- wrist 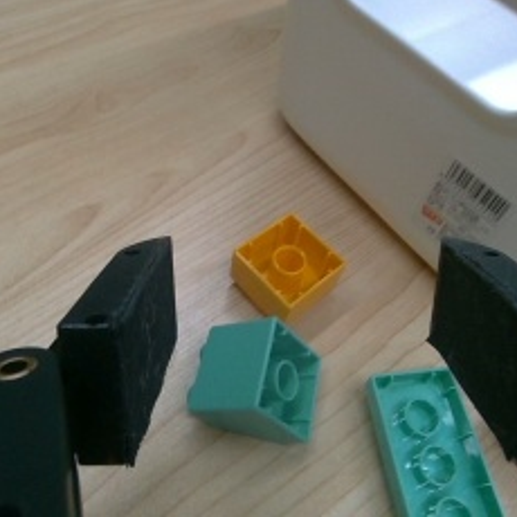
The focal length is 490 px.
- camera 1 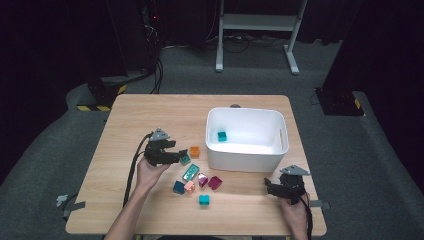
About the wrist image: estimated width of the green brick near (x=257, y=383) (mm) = 42
